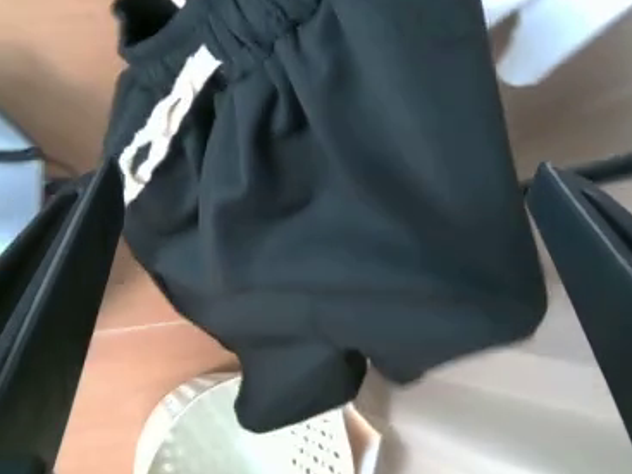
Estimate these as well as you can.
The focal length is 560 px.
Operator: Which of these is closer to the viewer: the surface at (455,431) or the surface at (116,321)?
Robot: the surface at (455,431)
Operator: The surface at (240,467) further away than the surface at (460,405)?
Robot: yep
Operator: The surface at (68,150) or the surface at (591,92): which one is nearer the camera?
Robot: the surface at (591,92)
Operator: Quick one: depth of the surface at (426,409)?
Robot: 110.4 cm
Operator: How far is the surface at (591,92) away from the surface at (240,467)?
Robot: 102.5 cm
